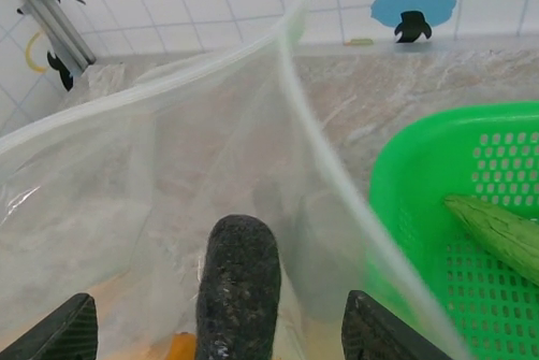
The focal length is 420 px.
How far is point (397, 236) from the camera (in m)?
0.270
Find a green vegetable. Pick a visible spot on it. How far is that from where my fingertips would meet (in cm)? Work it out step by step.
Where the fingertips would meet: pixel (219, 315), depth ≈ 9.5 cm
Green vegetable: pixel (518, 241), depth ≈ 28.4 cm
Ahead = object depth - fingertip depth = 28.4 - 9.5 = 18.9 cm
Right of the fingertips ≈ 20.8 cm
Down from the fingertips ≈ 2.0 cm
Distance = sqrt(ahead^2 + right^2 + down^2) = sqrt(18.9^2 + 20.8^2 + 2.0^2) = 28.2 cm
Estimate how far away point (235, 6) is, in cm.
58.5
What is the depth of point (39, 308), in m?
0.457
